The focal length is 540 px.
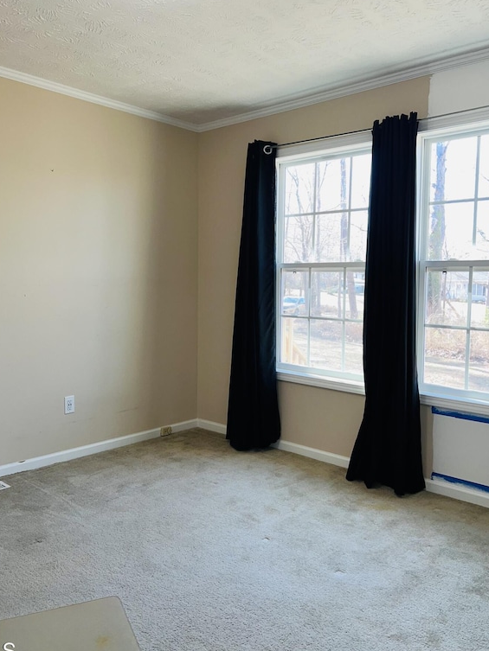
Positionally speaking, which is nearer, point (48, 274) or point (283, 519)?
point (283, 519)

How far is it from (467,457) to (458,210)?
1.46 meters

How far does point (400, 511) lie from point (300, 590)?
1.01 metres

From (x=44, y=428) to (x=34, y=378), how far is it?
0.36 metres

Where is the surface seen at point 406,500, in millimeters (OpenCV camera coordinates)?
(954, 1030, 3190)

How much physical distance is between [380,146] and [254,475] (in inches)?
88.6

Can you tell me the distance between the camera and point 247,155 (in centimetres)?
402

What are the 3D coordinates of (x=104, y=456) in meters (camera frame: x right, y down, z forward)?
(-1.01, 0.94, 3.85)

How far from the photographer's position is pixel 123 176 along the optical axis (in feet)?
13.1

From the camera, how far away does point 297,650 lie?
1.90 meters

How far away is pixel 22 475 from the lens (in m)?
3.44

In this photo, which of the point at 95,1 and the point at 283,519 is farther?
the point at 283,519

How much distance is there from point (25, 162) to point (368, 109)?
2.25 meters

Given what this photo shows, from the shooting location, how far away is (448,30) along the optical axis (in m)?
2.73

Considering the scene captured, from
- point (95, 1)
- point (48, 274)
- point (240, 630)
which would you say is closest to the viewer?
point (240, 630)

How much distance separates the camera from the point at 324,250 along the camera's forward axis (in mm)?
3840

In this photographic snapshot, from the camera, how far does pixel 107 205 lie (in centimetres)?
391

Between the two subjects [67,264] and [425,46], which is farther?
[67,264]

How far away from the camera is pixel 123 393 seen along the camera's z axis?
4106 mm

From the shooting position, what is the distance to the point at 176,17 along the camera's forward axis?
8.39ft

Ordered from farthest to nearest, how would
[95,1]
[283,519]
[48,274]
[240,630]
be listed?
[48,274] → [283,519] → [95,1] → [240,630]

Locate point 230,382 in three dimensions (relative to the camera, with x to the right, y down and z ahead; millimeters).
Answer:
(-109, 445, 4183)

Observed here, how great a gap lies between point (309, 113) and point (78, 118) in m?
1.62
